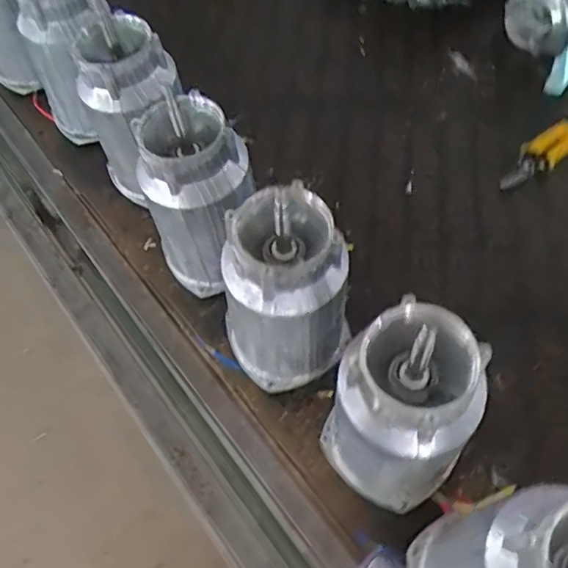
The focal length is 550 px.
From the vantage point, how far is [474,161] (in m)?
0.774

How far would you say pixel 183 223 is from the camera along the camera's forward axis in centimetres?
59.6

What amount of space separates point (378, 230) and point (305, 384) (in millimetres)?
231

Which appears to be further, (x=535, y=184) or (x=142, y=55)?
(x=535, y=184)

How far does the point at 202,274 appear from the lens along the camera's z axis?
0.689m

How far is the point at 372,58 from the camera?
0.915 metres

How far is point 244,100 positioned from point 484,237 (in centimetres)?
43.8

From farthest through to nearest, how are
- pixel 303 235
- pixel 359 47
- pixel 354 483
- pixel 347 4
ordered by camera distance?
pixel 347 4 > pixel 359 47 > pixel 354 483 > pixel 303 235

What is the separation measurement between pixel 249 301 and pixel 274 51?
606 mm

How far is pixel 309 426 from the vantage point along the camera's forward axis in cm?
61.3

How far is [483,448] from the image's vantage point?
0.602 meters

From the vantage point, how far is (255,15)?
3.363 feet

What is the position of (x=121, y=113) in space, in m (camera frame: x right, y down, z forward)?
(-0.195, -0.205, 0.663)

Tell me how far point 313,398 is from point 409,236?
0.249 m

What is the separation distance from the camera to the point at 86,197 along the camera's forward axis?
795 millimetres

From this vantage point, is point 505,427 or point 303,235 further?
point 505,427

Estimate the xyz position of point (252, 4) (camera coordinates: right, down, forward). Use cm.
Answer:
(-5.9, -51.4, 101.6)

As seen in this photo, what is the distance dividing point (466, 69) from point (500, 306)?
413 millimetres

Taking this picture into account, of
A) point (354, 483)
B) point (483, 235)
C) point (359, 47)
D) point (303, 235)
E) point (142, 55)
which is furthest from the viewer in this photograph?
point (359, 47)

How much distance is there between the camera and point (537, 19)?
0.843 m

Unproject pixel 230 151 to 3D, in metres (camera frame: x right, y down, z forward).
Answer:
(-0.054, -0.133, 0.556)
